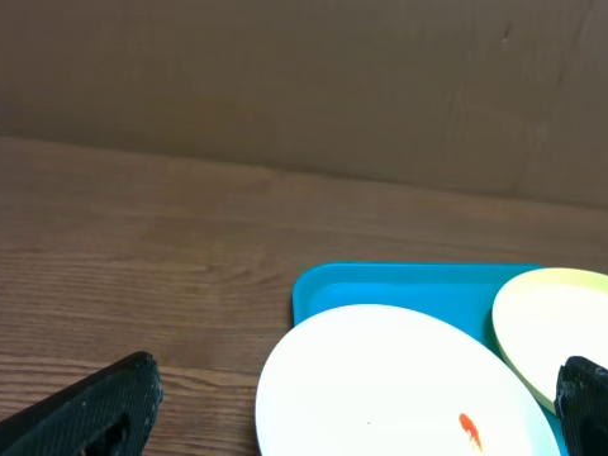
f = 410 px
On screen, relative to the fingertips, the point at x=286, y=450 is lower.
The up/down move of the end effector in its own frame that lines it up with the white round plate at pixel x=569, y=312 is 16.2 centimetres down.
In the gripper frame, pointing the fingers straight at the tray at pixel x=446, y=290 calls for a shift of 8.7 centimetres to the right and 15.9 centimetres down.
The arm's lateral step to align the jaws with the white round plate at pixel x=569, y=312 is 19.5 centimetres to the right.
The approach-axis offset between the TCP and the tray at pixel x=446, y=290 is 26.4 centimetres.
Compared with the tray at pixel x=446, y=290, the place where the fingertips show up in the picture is lower.
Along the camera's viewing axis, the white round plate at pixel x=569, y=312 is 37.6 centimetres out.
